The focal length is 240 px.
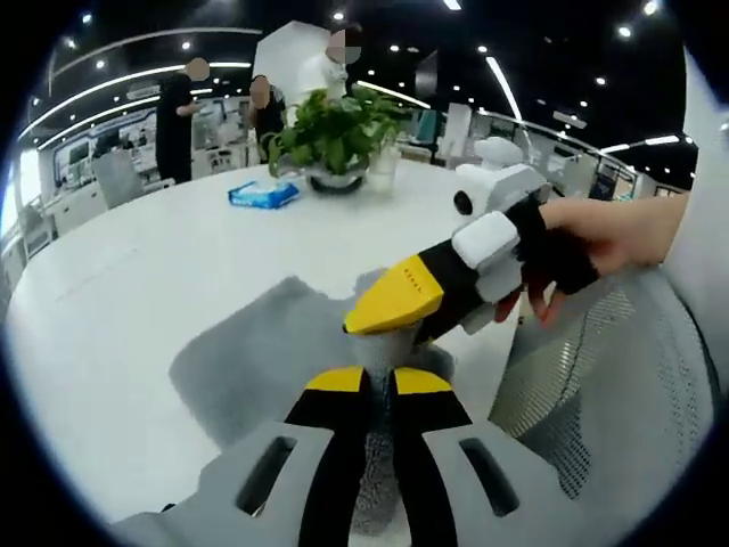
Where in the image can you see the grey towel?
[268,359]

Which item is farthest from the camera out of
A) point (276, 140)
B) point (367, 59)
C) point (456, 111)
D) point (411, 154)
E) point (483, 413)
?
point (456, 111)

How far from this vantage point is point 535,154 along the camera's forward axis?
4.26m

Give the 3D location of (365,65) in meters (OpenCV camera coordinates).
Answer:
(-0.185, -4.139, 3.753)

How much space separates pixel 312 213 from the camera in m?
0.50

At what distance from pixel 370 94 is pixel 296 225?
1.361ft

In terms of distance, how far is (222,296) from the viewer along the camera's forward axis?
0.821ft

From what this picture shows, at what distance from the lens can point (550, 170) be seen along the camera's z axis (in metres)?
4.14

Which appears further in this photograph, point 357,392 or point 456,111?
point 456,111

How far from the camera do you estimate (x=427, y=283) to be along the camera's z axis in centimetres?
11.3

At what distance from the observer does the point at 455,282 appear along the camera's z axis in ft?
0.37

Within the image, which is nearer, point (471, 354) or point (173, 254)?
point (471, 354)

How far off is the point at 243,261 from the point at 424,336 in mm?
292

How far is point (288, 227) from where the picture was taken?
1.420 ft

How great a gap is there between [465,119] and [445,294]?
5.85m

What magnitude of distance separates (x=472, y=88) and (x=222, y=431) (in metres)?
5.71

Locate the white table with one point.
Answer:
(137, 268)

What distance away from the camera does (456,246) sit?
4.67 inches

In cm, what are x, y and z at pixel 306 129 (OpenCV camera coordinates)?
(-16.8, -34.0, 52.2)
